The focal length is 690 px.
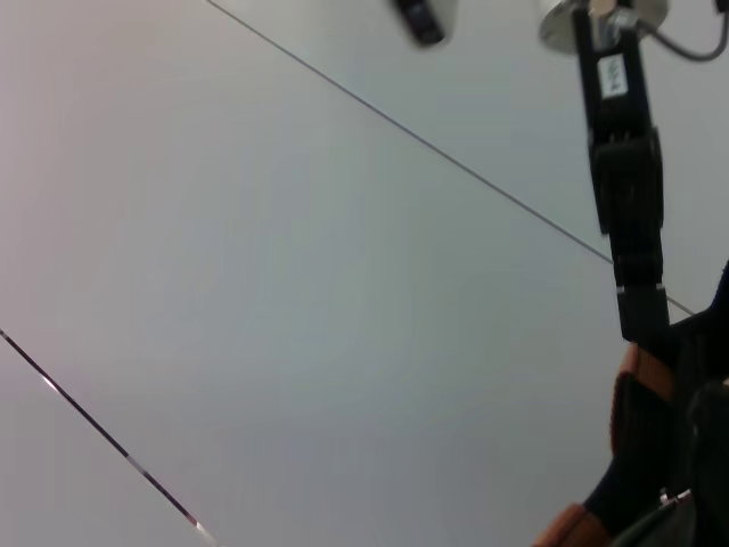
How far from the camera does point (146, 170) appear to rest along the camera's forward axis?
0.667 m

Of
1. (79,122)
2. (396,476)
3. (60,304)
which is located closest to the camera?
(396,476)

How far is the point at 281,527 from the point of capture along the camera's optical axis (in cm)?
50.4

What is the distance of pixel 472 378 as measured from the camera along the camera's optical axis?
55.2 cm

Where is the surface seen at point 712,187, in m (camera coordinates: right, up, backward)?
(0.320, 0.080, -0.630)

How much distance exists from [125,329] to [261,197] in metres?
0.170

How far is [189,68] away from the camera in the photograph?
0.732 m

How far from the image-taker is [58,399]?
556 mm

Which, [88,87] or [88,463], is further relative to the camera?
[88,87]

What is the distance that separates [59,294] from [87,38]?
1.043ft

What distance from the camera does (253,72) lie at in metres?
0.726

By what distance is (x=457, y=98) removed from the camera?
698mm

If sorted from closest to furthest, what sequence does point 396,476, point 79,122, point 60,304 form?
point 396,476 → point 60,304 → point 79,122

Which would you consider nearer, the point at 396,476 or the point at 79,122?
the point at 396,476

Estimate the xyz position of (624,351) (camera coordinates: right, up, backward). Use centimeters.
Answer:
(21.4, -6.0, -55.8)

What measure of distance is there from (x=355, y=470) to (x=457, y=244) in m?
0.217

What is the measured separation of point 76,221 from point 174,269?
0.109 m

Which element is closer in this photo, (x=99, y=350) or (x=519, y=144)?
(x=99, y=350)

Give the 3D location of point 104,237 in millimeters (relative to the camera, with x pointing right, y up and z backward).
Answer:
(-228, 35, -630)

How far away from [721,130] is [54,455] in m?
0.650

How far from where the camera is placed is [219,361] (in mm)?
567

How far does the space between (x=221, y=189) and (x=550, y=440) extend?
36.5 centimetres

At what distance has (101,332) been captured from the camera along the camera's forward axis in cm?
58.3
